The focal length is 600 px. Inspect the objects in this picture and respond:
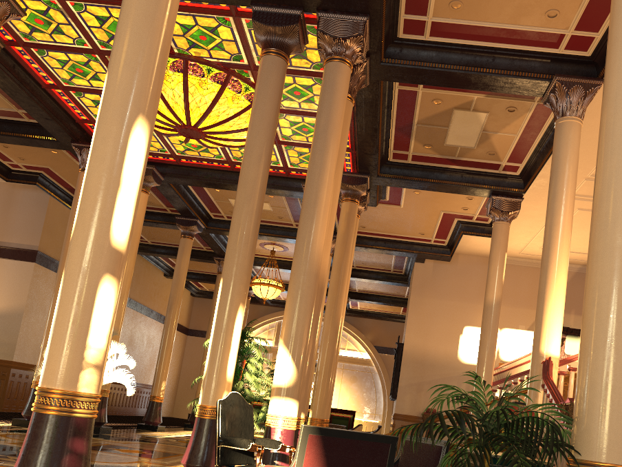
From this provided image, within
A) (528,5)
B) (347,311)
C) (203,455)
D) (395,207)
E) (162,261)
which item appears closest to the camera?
(203,455)

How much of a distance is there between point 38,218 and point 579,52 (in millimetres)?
14153

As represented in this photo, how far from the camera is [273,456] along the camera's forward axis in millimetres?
6464

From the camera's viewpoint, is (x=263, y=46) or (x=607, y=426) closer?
(x=607, y=426)

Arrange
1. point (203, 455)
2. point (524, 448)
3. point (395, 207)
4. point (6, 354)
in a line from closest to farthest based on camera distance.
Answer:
point (524, 448), point (203, 455), point (395, 207), point (6, 354)

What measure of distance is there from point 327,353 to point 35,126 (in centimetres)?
785

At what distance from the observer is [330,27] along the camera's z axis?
26.0ft

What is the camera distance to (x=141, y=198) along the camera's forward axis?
1387 centimetres

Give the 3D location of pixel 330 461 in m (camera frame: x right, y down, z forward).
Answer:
(0.12, 1.29, 3.24)

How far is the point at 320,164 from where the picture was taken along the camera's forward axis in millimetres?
7521

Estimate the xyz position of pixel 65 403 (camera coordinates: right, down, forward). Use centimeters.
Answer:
(-143, 100, 349)

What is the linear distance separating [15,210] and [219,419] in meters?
14.2

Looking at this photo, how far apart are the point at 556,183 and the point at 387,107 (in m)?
3.37

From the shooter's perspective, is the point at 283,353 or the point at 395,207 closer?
the point at 283,353

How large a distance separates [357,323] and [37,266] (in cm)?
1581

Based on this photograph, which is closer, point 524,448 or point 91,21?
point 524,448

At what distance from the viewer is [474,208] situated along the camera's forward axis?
1407 centimetres

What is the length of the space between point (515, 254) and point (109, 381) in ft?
37.6

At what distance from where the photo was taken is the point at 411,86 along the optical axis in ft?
32.1

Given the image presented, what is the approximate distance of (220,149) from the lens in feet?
43.3

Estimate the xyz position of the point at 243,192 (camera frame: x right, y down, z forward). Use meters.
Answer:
(-0.82, -0.47, 7.52)

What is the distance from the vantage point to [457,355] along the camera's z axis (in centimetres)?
1702

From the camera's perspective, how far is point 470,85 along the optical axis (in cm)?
894
